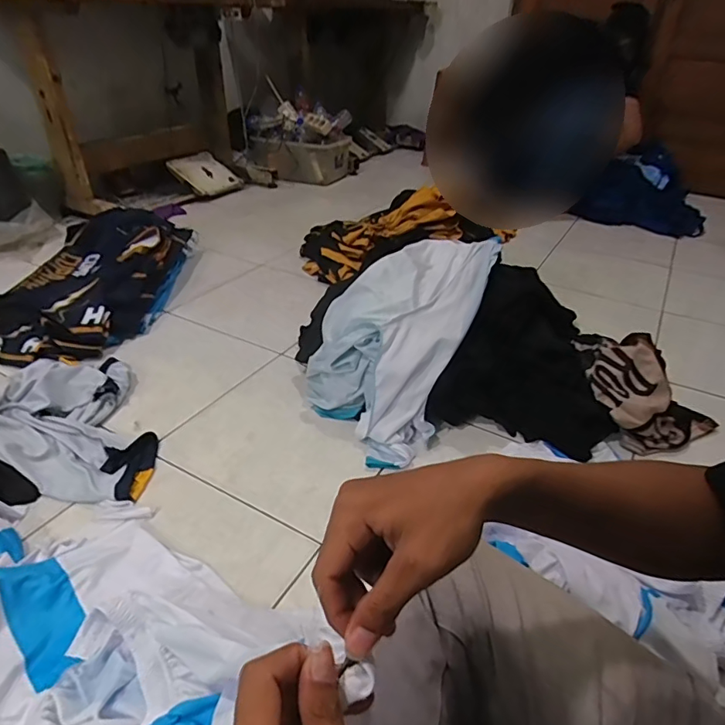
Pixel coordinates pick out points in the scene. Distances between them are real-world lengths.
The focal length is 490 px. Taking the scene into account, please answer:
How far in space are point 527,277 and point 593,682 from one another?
839 millimetres

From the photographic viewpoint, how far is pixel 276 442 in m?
0.93

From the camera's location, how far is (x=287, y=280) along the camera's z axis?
156.9 centimetres

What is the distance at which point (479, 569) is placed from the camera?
1.651 feet

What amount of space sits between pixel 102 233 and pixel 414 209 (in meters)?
0.97

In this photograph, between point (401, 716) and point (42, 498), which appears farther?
point (42, 498)

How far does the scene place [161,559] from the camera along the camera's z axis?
0.71 m

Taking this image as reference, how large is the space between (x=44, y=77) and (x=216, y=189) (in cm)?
73.9

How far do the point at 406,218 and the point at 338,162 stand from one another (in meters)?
1.03

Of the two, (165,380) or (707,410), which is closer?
(707,410)

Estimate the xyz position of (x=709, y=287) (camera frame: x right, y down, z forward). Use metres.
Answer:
(1.038, -0.224, 1.442)

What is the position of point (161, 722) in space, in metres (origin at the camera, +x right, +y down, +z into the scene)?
(-0.205, 0.368, 0.486)

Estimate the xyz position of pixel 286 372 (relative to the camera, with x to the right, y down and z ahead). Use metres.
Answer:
(-0.176, 0.025, 1.133)

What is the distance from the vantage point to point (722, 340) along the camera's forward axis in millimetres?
1258

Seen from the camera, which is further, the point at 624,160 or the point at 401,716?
the point at 624,160

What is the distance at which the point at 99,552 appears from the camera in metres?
0.70

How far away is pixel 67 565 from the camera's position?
2.228ft

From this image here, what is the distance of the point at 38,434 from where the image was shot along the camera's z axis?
882mm

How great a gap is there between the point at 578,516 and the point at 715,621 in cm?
48.1

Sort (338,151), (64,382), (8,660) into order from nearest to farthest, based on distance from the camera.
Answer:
(8,660) < (64,382) < (338,151)

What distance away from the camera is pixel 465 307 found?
962 mm

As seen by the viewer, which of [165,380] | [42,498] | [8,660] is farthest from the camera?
[165,380]

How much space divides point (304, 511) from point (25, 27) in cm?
165.8
